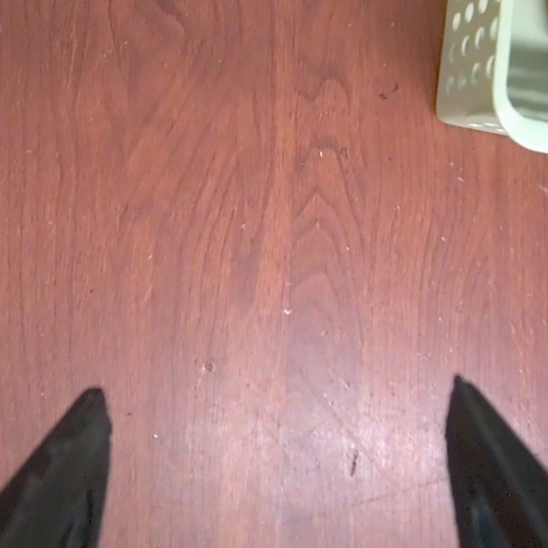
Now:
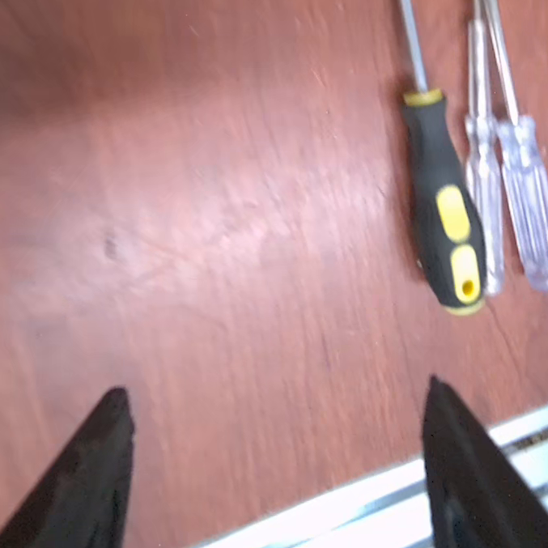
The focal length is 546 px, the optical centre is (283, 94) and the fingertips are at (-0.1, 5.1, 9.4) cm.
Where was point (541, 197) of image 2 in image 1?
out of view
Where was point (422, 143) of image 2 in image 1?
out of view
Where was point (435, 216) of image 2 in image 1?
out of view
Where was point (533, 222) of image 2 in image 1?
out of view
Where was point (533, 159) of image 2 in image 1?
out of view
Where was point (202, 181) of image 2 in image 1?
[426, 432]
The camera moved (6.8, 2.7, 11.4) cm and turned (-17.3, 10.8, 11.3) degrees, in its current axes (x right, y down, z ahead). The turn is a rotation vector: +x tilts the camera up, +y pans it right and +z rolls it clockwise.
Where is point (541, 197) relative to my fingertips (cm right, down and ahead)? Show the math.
Same point in image 1: out of view, so can't triangulate
Depth by eye ≈ 23.3 cm
Right of the camera ≈ 11.1 cm
Down from the camera ≈ 4.1 cm
From the fingertips = (right, down, depth) - fingertips = (11.1, 4.1, 23.3) - (-0.1, 5.1, 9.4) = (11.2, -1.0, 13.9) cm
If I closed now, would that point be between the fingertips? no
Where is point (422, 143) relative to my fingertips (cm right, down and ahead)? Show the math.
Same point in image 1: out of view, so can't triangulate
Depth by eye ≈ 21.1 cm
Right of the camera = (x - centre x) × depth / focal length = (422 - 283) × 21.1 / 546 = 5.4 cm
Down from the camera = (y - centre y) × depth / focal length = (143 - 94) × 21.1 / 546 = 1.9 cm
From the fingertips = (right, down, depth) - fingertips = (5.4, 1.9, 21.1) - (-0.1, 5.1, 9.4) = (5.5, -3.2, 11.7) cm
If I closed now, would that point be between the fingertips? no
